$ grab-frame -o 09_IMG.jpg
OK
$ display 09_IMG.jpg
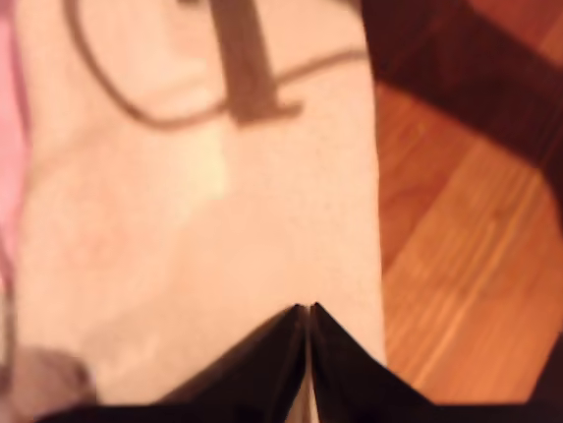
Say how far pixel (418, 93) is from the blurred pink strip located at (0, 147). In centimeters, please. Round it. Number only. 15
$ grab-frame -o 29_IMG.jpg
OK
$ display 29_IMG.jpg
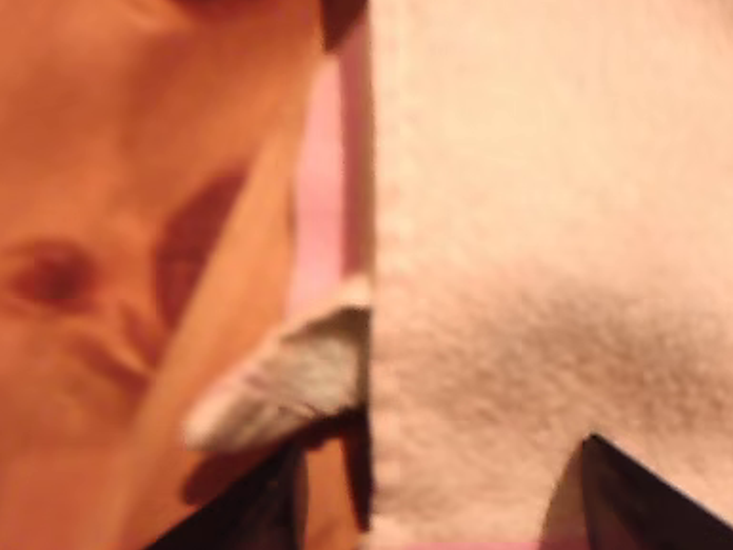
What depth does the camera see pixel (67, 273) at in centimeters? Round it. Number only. 16
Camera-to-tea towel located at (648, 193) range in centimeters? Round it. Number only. 13
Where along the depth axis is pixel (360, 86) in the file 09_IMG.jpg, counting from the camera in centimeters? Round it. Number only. 15
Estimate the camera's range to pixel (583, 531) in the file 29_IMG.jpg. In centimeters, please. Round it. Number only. 13
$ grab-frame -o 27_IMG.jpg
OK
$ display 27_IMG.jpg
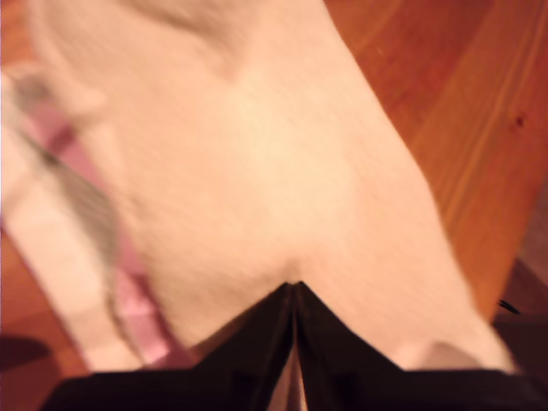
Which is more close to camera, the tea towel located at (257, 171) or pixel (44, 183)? pixel (44, 183)
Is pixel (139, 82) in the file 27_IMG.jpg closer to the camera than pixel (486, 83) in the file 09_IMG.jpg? yes
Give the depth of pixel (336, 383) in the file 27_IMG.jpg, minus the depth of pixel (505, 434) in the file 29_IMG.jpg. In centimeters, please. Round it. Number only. -6
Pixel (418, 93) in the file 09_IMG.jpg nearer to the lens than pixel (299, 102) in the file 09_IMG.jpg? no
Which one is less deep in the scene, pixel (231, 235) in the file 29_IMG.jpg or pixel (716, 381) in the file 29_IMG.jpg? pixel (716, 381) in the file 29_IMG.jpg
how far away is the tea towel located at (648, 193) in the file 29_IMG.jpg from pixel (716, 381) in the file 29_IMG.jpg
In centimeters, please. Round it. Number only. 3
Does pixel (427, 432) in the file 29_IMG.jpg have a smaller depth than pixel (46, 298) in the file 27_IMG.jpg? no
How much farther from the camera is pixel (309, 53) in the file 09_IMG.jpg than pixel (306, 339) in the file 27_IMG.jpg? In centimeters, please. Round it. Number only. 5
